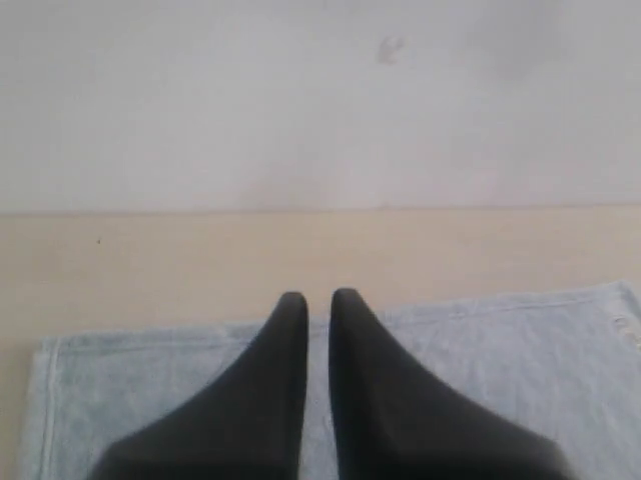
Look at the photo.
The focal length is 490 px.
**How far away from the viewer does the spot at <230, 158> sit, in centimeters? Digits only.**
58.9

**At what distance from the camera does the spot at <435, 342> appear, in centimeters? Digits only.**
54.9

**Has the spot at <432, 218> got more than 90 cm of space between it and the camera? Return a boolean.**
false

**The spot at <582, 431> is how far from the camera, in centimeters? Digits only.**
49.6

